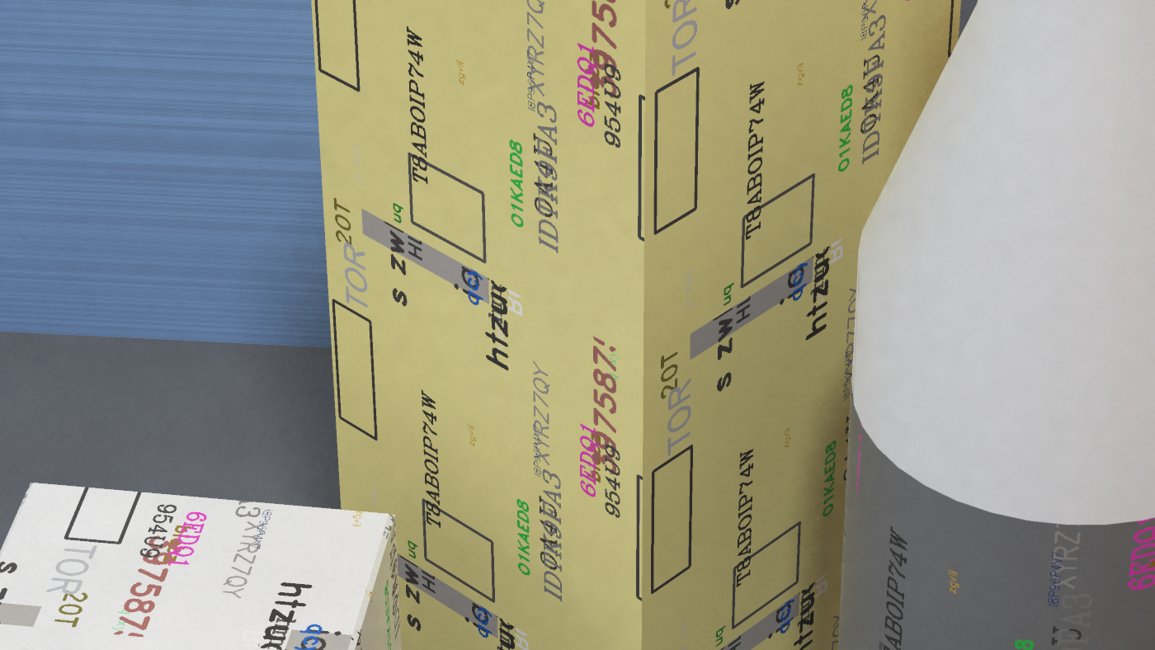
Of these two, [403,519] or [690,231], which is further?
[403,519]

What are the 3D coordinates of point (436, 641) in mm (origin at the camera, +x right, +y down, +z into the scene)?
(-23, 53, 578)

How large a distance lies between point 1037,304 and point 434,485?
0.442 feet

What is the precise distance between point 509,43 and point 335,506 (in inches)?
7.28

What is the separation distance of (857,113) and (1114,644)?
91 millimetres

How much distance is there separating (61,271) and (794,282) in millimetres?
218

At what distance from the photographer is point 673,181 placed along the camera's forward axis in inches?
19.35

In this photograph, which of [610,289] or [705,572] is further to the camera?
[705,572]

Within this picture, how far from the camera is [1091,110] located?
44.7cm

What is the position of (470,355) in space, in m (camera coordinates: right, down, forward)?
(-0.016, 0.005, 0.535)

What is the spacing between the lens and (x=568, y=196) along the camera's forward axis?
0.500 metres

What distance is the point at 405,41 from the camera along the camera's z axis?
51.1 cm

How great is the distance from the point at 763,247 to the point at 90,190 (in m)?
0.210

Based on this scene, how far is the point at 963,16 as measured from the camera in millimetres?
807

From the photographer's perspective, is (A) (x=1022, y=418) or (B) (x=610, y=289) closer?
(A) (x=1022, y=418)

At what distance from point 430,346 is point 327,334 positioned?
160mm

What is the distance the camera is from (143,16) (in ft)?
2.164

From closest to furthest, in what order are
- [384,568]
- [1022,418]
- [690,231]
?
[1022,418]
[690,231]
[384,568]

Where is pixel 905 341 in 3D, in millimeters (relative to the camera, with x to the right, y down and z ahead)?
(44, 2, 469)

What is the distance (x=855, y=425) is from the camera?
0.493 metres

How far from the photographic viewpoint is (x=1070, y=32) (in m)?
0.444

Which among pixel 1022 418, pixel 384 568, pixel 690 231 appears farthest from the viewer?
pixel 384 568

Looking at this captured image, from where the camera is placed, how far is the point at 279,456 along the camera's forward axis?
67.2cm
